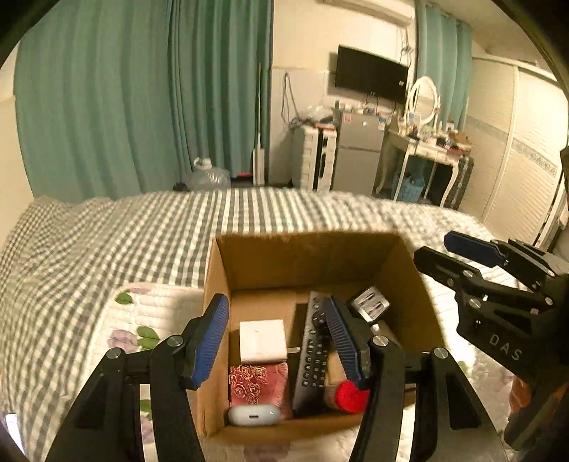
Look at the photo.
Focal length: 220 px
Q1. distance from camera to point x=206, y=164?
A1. 1.360 m

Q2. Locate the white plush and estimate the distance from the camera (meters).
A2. Not visible

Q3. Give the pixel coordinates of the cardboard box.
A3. x=213, y=284

